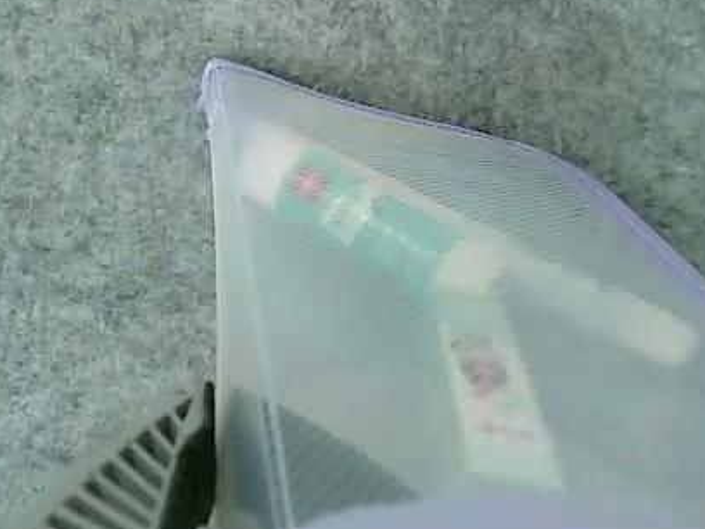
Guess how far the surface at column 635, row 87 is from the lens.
about 28.7 centimeters

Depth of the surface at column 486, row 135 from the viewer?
about 27.6 centimeters

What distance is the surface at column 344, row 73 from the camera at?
about 26.7 centimeters

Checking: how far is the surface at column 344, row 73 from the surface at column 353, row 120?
about 1.7 centimeters

